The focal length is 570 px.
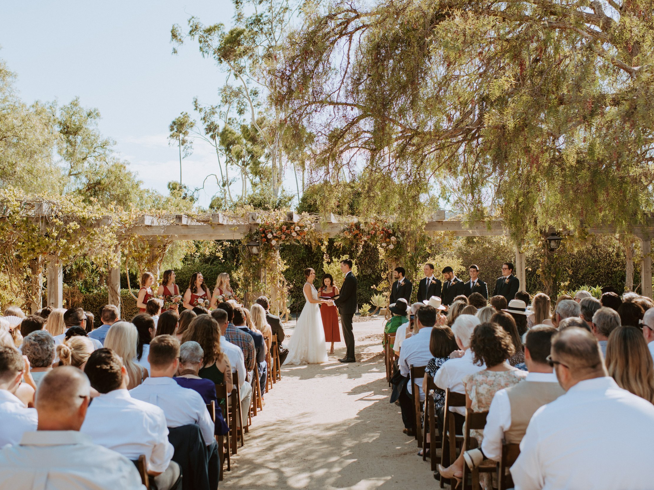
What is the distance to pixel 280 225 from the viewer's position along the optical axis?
1059 centimetres

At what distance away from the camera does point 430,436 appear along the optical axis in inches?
146

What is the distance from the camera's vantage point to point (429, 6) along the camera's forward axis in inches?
199

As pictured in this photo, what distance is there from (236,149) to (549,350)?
23.8 metres

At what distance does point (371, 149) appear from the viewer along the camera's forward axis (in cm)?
573

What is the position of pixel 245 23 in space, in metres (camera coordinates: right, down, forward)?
(-2.87, -7.81, 20.03)

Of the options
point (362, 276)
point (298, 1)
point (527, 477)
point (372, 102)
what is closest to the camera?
point (527, 477)

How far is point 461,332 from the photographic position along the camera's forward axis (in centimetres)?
359

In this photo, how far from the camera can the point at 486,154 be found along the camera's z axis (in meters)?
5.02

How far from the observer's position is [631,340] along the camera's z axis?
7.80ft

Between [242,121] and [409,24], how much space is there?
67.9 feet

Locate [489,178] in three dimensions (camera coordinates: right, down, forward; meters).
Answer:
(1.51, -0.61, 5.27)

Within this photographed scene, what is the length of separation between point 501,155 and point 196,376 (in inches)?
121

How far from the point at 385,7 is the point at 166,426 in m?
4.18

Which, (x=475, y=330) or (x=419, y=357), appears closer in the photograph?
(x=475, y=330)

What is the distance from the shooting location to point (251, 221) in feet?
35.4

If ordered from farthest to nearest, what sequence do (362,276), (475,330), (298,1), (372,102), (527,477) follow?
(362,276)
(298,1)
(372,102)
(475,330)
(527,477)

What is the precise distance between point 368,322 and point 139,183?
543 inches

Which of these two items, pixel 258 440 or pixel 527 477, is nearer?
pixel 527 477

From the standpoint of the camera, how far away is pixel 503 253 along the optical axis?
1912 cm

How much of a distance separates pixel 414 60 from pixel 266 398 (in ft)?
12.5

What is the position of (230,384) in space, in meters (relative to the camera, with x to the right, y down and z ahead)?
(-0.67, 0.98, 3.99)

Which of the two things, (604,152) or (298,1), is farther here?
(298,1)
